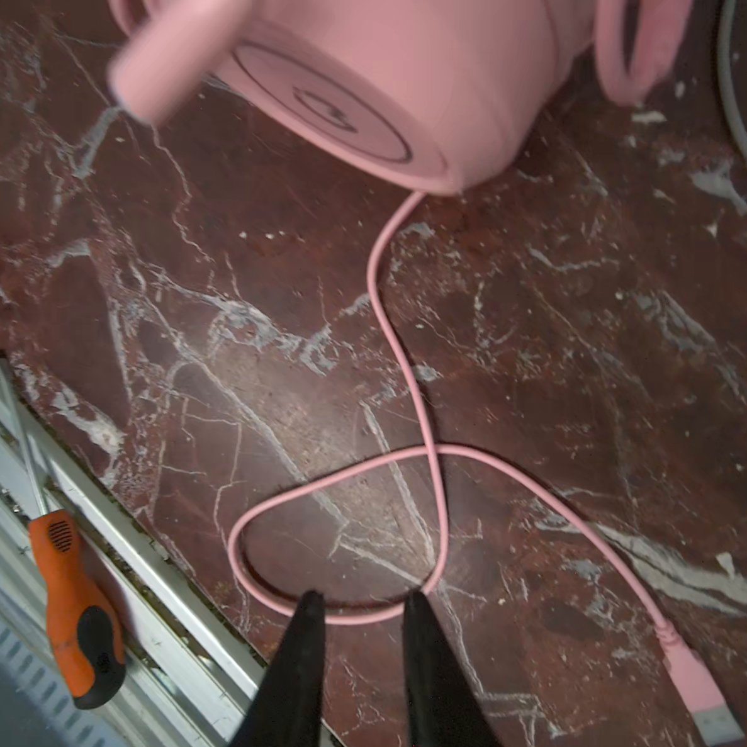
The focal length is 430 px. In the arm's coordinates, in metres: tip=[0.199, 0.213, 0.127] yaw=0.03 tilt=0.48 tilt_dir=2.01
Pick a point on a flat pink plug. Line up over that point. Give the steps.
Flat pink plug: at (697, 686)
Spot straight below the gripper: (405, 470)
Gap right in the picture ≈ 0.130 m
Gap up in the picture ≈ -0.084 m
Picture right, in the arm's axes = (cos(yaw), sin(yaw)) = (cos(0.03), sin(0.03)) = (1.000, 0.030)
Picture up, in the arm's axes = (-sin(yaw), cos(yaw)) = (-0.030, 1.000)
Move = gap right × picture right + gap up × picture up = 0.130 × (1.000, 0.030) + (-0.084) × (-0.030, 1.000) = (0.133, -0.080) m
Goal = tip + move = (0.199, 0.213) + (0.133, -0.080) = (0.332, 0.133) m
Distance to move = √(0.133² + (-0.080)²) = 0.155 m
Lined up before the move (within 0.02 m)? 0.155 ≥ 0.02, so no
